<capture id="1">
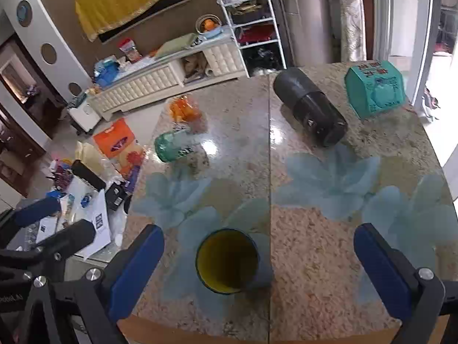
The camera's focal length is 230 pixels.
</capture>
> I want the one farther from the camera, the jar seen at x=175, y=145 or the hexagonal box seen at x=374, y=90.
the jar
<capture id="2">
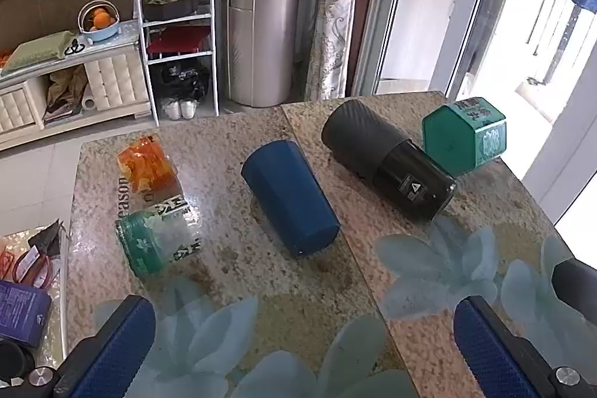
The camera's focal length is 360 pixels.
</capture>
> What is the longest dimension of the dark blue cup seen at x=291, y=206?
~12.9 cm
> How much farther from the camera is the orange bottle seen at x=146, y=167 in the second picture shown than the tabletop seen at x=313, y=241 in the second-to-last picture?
6.5 cm
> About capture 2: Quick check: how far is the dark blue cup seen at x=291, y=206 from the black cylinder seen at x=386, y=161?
~13.1 cm
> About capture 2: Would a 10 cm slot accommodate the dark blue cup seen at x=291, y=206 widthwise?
yes
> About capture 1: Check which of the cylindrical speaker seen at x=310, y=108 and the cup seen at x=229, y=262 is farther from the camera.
the cylindrical speaker
